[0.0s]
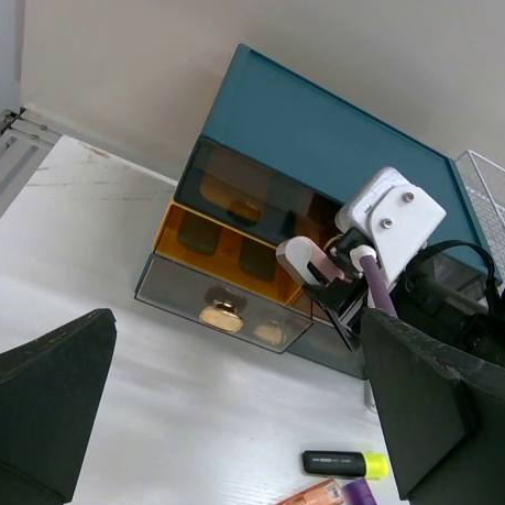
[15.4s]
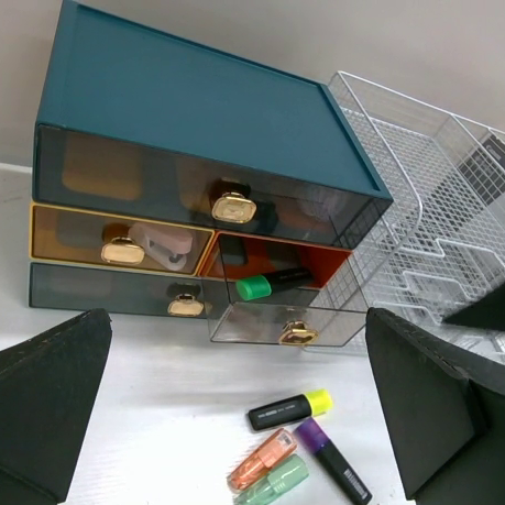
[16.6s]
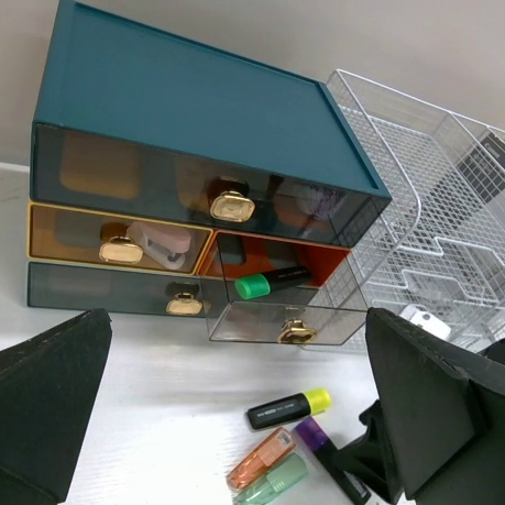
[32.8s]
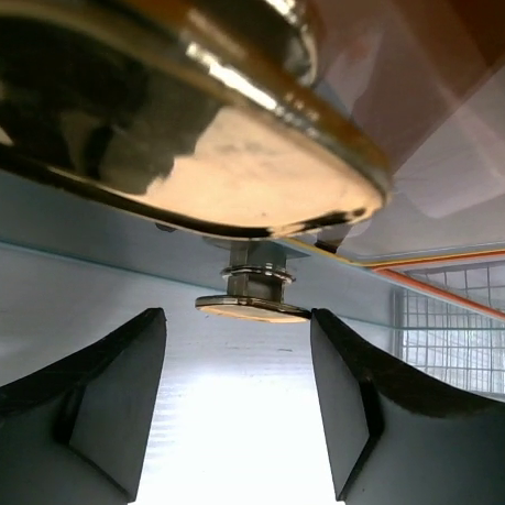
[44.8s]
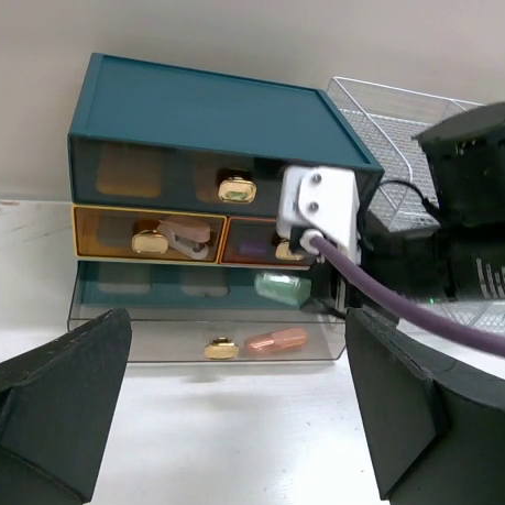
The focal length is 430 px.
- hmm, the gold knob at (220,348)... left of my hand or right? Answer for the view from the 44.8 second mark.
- left
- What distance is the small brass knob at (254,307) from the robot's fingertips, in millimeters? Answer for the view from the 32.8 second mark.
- 17 millimetres
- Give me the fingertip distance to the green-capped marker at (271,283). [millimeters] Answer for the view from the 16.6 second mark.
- 329 millimetres
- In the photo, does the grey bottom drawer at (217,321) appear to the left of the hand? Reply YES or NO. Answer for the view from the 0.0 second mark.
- YES
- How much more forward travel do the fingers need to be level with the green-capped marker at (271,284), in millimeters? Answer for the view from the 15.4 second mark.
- 206 millimetres
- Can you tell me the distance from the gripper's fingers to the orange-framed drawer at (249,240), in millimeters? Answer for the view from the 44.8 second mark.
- 358 millimetres
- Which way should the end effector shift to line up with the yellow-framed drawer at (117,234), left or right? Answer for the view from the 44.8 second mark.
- left
